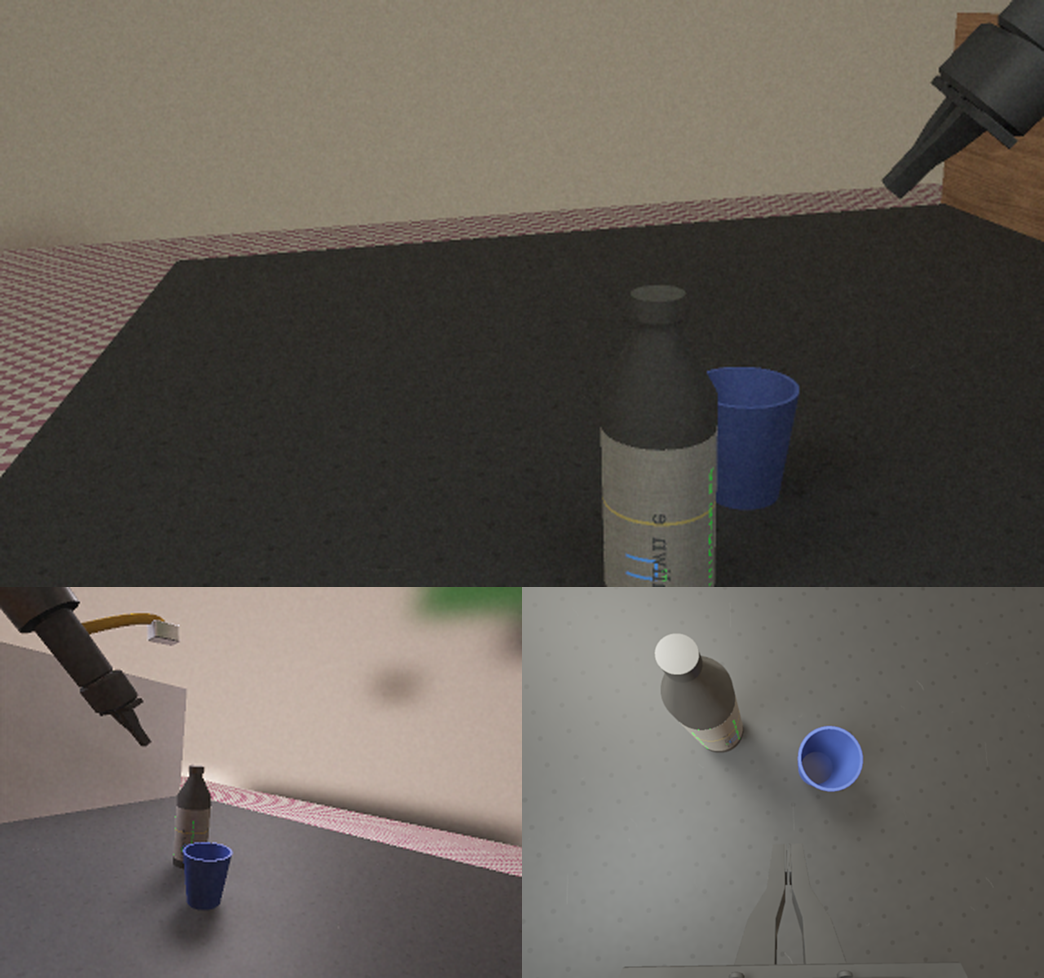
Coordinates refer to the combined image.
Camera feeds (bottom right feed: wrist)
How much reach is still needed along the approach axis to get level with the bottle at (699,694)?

0.125m

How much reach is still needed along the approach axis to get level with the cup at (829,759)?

0.240m

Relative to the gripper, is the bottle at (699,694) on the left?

Yes

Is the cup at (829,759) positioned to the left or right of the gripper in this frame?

Right

